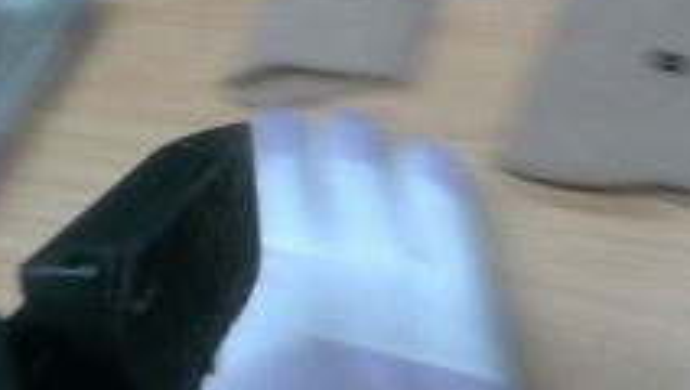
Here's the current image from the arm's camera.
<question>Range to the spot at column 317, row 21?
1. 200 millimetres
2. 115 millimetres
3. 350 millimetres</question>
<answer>3</answer>
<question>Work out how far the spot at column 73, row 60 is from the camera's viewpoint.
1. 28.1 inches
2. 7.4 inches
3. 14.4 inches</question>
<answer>3</answer>
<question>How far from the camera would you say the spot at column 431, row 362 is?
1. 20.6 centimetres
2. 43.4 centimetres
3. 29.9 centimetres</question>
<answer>1</answer>
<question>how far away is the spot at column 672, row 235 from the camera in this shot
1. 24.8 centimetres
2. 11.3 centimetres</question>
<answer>1</answer>
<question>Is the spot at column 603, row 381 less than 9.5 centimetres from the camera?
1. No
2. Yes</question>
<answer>1</answer>
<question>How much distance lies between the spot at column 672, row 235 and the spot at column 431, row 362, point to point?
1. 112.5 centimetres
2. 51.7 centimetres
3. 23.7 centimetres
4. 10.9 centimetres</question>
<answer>4</answer>
